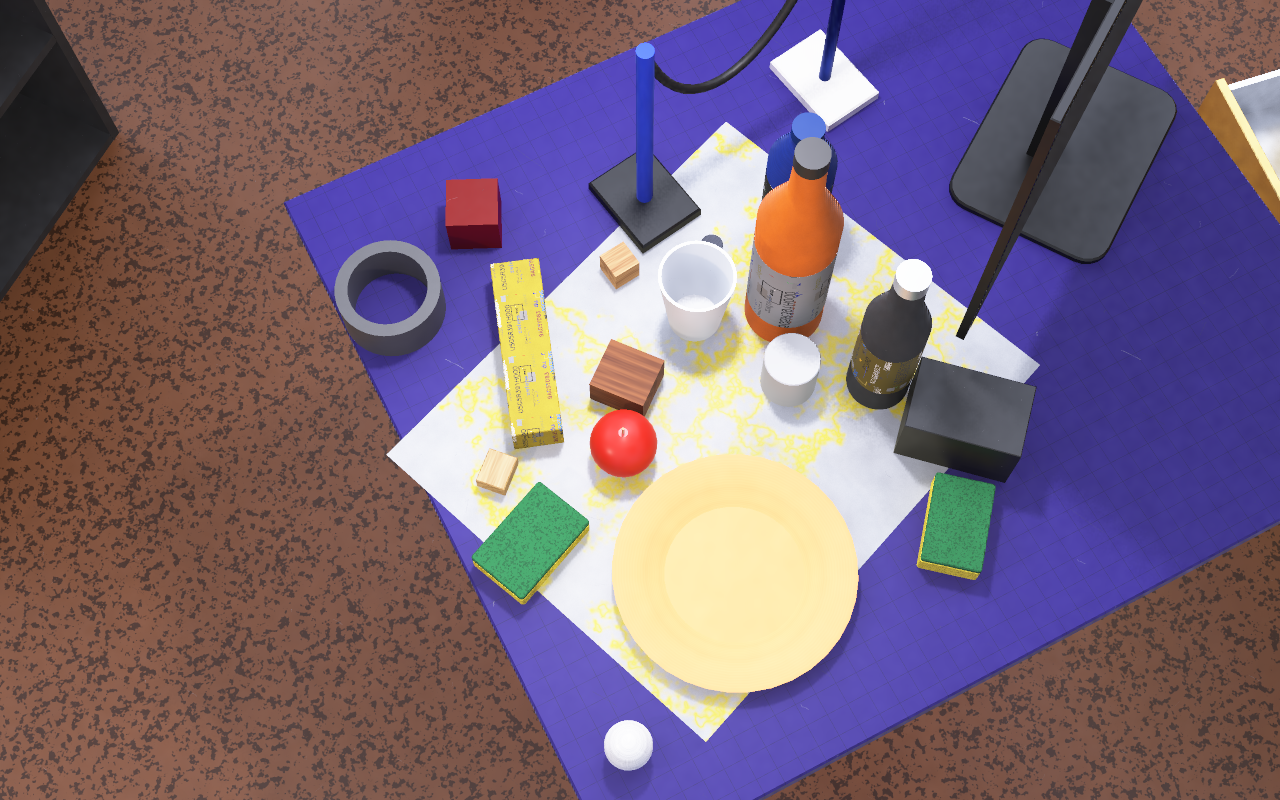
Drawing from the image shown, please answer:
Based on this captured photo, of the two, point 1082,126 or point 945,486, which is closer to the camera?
point 945,486

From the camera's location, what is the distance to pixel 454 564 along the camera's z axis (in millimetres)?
2347

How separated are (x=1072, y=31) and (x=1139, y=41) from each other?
2.74 inches

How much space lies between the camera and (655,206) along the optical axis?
5.421ft

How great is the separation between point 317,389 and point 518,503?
98.8 centimetres

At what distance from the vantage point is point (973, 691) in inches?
89.83

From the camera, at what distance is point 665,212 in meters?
1.65

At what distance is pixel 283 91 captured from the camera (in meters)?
2.63

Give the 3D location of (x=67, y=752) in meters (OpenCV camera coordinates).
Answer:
(-0.770, 0.474, 2.252)

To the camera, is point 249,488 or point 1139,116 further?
point 249,488

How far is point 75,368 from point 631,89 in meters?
1.14

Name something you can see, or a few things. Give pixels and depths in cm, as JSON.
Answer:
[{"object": "block", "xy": [626, 378], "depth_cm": 156.1}, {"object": "cylinder", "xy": [790, 369], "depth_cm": 154.4}]

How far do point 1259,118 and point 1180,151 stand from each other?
53.7cm

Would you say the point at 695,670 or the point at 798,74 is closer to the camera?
the point at 695,670

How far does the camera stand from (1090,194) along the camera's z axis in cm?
166.3

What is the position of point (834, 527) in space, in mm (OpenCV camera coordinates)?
(178, 117, 1532)

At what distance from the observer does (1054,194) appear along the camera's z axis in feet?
5.46

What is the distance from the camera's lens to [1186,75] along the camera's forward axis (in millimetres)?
2639
